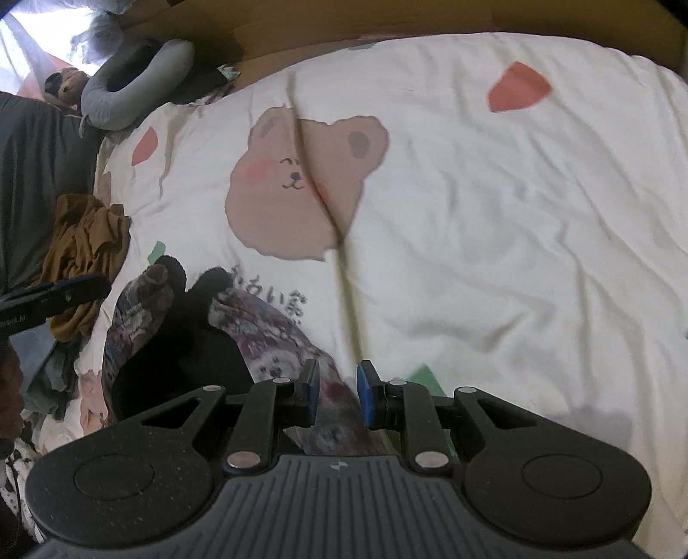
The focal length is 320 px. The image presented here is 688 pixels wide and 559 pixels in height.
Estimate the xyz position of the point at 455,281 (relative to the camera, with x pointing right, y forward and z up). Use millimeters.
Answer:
(74, 196, 6)

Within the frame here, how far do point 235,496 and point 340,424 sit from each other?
0.128 m

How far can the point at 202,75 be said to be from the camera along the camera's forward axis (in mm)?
497

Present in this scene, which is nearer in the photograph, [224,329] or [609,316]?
[609,316]

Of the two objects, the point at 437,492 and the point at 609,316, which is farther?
the point at 609,316

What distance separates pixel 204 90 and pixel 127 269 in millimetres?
367

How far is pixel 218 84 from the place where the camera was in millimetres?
496

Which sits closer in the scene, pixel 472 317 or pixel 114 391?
pixel 472 317

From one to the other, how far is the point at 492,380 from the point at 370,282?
0.349 feet

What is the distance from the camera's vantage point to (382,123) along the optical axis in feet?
0.879

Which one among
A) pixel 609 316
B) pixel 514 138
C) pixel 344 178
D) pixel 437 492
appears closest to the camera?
pixel 437 492

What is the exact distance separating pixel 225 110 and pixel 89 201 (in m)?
0.388

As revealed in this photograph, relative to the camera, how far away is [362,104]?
0.288 m

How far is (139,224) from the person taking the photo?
438 mm

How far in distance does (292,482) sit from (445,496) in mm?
27

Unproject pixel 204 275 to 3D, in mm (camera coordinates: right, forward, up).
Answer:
(-127, 283, 15)

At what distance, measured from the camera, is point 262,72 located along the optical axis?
477 mm

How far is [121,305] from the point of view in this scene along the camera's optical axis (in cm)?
21.6

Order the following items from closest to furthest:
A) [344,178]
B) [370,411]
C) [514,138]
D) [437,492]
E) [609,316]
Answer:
[437,492]
[370,411]
[609,316]
[514,138]
[344,178]

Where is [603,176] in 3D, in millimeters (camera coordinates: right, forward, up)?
(187, 160, 81)

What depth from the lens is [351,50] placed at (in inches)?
13.15

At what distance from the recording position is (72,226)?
498 millimetres

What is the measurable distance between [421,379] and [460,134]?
19.2 centimetres
